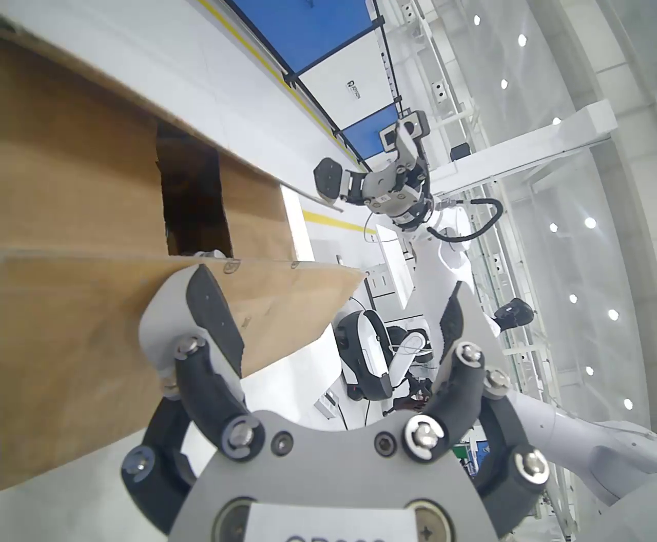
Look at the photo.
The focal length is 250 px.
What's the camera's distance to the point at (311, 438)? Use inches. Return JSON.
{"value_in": 2.4}

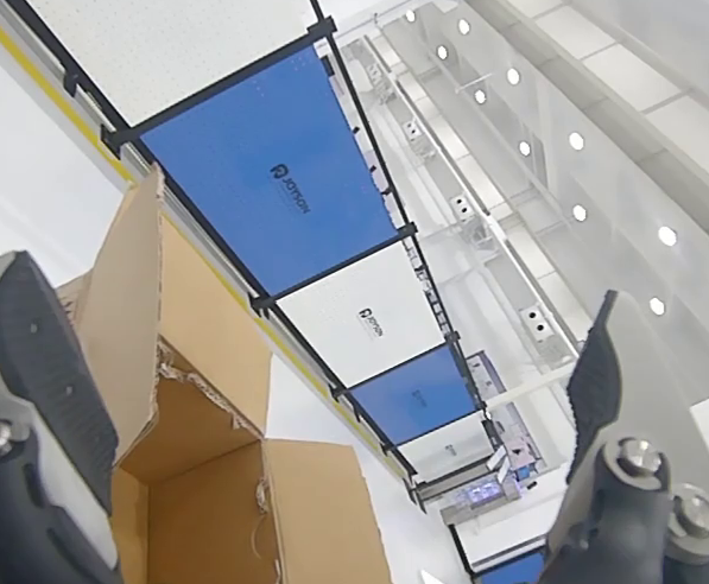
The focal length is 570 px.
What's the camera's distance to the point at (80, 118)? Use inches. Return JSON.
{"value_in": 93.6}

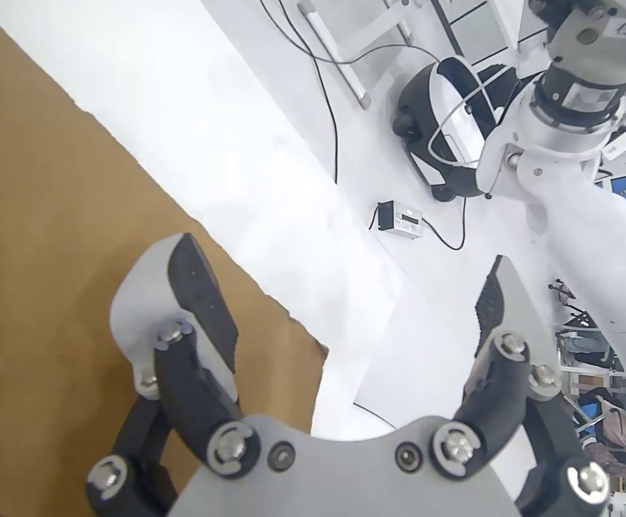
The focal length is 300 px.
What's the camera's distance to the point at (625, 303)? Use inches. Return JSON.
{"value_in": 9.4}

